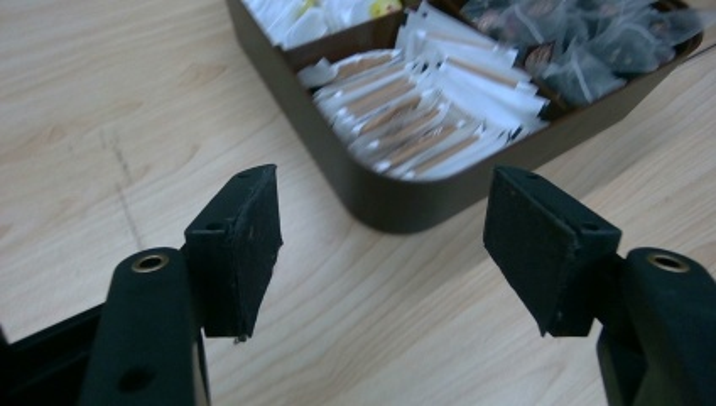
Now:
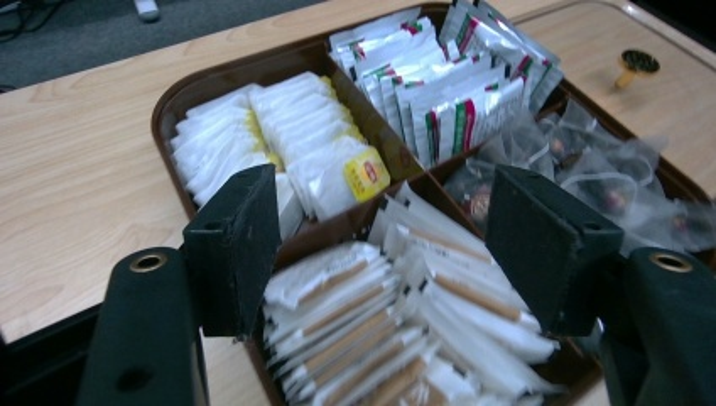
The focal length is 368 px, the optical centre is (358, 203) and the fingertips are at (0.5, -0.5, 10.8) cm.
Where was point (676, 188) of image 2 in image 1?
[661, 5]
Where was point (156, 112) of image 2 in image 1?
out of view
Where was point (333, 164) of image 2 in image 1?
[360, 1]
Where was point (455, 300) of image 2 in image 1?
[464, 72]
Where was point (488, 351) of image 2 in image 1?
[490, 105]
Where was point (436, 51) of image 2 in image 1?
out of view
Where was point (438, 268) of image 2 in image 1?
[450, 53]
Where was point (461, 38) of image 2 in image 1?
out of view
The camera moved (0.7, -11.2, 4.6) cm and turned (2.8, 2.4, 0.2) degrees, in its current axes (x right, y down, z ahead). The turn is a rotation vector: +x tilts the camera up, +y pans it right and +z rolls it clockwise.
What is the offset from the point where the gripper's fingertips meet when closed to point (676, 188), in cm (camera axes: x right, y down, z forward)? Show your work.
In image 1: (661, 5)
Lens distortion: small
Corrected for the turn = (661, 5) rotated by (-2.8, -2.4, -0.2) degrees = (629, 32)
Shift in y = 32 - 188 = -156 px
Pixels from centre = 32 - 203 = -171 px
Depth = (focal length · move down - pixels from centre · move ahead) / shift = (368 · (-11.2) - (-171) · 4.6) / (-156) = (-4121.6 - (-786.6)) / (-156) = -3335 / (-156) = 21.4 cm
Right of the camera ≈ 18.7 cm
Down from the camera ≈ -0.9 cm
Offset = (right, down, depth) - fingertips = (18.7, -0.9, 21.4) - (0.5, -0.5, 10.8) = (18.2, -0.4, 10.6) cm
Would closing now pinch that exact spot? no
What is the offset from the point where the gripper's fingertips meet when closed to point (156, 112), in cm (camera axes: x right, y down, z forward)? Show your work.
In image 1: out of view, so can't triangulate
Estimated depth ≈ 20.9 cm
Right of the camera = (x - centre x) · depth / focal length = (156 - 358) · 20.9 / 368 = -11.5 cm
Down from the camera = (y - centre y) · depth / focal length = (112 - 203) · 20.9 / 368 = -5.2 cm
Offset = (right, down, depth) - fingertips = (-11.5, -5.2, 20.9) - (0.5, -0.5, 10.8) = (-12.0, -4.7, 10.1) cm
Would closing now pinch that exact spot? no
